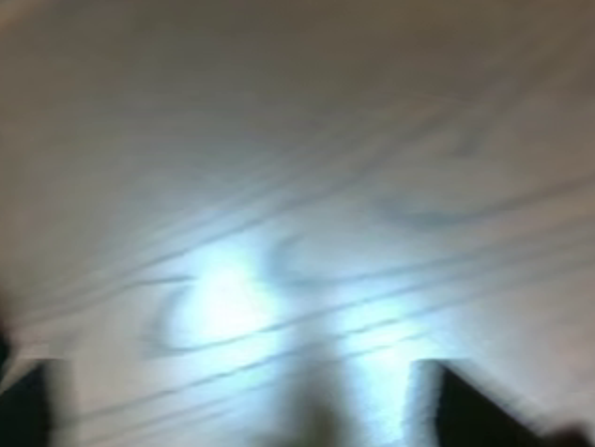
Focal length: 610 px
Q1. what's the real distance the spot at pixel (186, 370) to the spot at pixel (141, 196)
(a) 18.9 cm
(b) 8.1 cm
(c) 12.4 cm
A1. c

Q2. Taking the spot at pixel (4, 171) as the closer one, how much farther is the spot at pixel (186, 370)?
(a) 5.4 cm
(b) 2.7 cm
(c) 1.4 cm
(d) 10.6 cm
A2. a

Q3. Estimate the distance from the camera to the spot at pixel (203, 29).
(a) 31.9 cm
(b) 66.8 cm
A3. a

